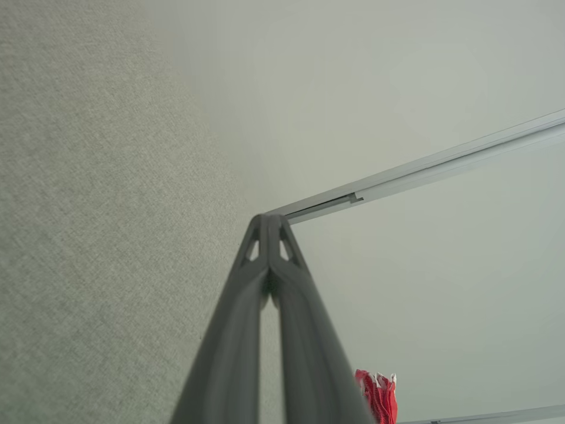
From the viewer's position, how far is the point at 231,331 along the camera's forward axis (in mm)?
61

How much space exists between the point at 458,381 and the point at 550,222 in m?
0.67

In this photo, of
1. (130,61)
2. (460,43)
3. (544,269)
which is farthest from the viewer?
(544,269)

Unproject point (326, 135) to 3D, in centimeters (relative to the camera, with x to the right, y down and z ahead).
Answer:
(10.5, -18.0, 67.4)

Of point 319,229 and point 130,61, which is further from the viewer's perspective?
point 319,229

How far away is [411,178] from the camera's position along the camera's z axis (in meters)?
0.71

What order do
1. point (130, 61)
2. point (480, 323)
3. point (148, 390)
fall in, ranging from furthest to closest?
point (480, 323) > point (130, 61) > point (148, 390)

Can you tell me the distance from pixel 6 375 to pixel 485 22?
0.78m

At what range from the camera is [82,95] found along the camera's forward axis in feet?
0.64

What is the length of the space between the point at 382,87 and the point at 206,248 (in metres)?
0.53

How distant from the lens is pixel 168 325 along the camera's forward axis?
200 millimetres

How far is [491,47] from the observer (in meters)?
0.55

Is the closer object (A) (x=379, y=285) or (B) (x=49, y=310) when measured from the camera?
(B) (x=49, y=310)

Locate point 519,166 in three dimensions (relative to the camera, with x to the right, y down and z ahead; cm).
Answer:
(53.7, -10.2, 64.8)

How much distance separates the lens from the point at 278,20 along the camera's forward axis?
0.57 m

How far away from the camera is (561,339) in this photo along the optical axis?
813 mm

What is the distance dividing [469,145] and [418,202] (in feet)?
0.57

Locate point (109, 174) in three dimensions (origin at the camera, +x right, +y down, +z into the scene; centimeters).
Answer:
(-12.0, -2.6, 19.5)

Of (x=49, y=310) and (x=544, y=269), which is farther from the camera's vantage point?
(x=544, y=269)

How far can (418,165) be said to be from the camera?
0.69 metres

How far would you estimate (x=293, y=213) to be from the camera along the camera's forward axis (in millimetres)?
792

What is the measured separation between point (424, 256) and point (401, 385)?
0.59 meters

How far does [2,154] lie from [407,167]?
71.6 cm
